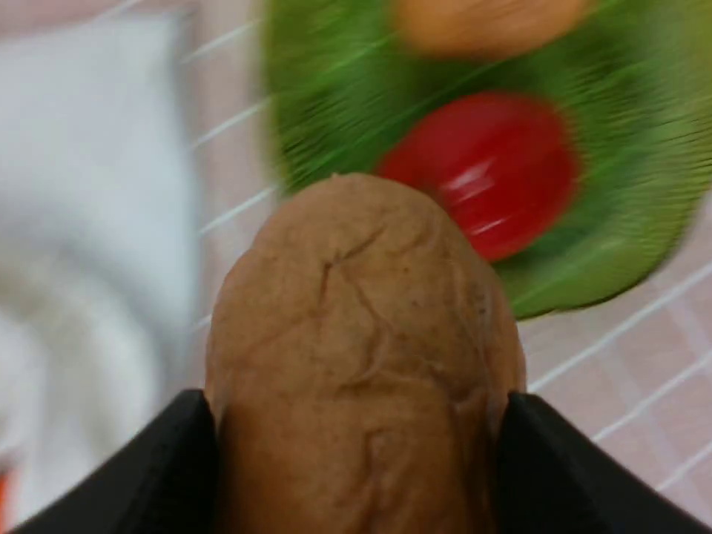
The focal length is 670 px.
In this photo, of the surface at (x=634, y=297) and the brown potato located at (x=363, y=318), the more distant one is the surface at (x=634, y=297).
In this photo, of the surface at (x=598, y=418) and the surface at (x=294, y=328), the more distant one is the surface at (x=598, y=418).
In this photo, of the surface at (x=602, y=193) and the surface at (x=366, y=348), the more distant one is the surface at (x=602, y=193).
In this image, the depth of the surface at (x=18, y=283) is roughly 0.278 m.
